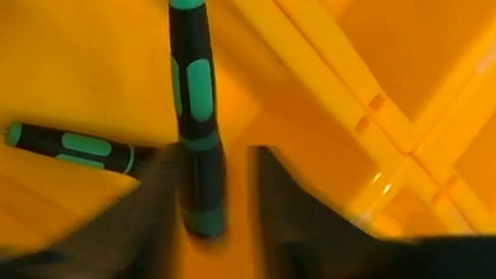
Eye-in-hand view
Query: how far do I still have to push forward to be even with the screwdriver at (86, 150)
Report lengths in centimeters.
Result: 3.7 centimeters
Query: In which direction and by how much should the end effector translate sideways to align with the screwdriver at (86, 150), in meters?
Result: left: 0.052 meters
